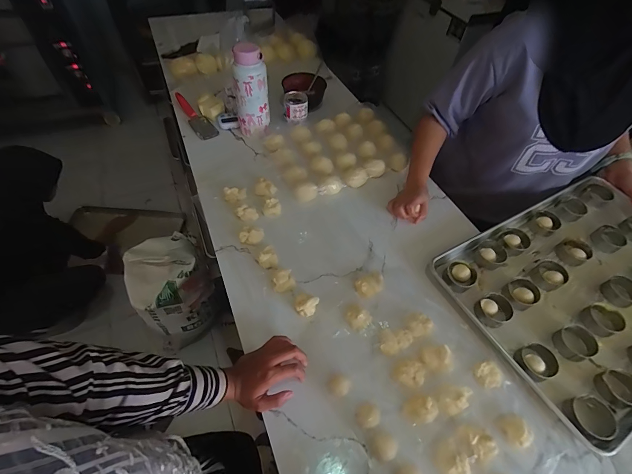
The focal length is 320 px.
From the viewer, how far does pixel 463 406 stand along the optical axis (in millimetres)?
512

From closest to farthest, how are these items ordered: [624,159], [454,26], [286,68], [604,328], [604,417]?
1. [604,417]
2. [604,328]
3. [624,159]
4. [286,68]
5. [454,26]

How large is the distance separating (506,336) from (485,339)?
0.081 metres

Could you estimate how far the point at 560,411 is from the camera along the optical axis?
53.2 cm

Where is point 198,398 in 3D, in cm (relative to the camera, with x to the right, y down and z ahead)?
(-17.1, 23.4, 46.2)

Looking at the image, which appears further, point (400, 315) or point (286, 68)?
point (286, 68)

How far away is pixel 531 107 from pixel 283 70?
931 mm

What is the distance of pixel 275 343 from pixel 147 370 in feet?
0.648

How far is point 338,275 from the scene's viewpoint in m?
0.669

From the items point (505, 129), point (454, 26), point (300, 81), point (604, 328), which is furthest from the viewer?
point (454, 26)

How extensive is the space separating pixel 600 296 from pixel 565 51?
509 millimetres

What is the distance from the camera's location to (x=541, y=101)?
672 millimetres

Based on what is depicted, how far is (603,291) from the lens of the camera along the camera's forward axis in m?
0.686

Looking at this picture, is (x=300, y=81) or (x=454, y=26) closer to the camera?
(x=300, y=81)

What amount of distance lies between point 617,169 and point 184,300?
4.201 ft

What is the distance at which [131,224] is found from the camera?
1.737 meters

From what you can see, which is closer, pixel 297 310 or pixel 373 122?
pixel 297 310

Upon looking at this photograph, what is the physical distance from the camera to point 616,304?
665 millimetres

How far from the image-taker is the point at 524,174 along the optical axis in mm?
787

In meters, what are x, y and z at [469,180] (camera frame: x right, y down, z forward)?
(0.432, -0.158, 0.900)

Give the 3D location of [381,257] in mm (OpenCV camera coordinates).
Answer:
(145, 46, 710)

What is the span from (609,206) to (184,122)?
46.59 inches

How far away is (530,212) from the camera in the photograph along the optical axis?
77.3 cm
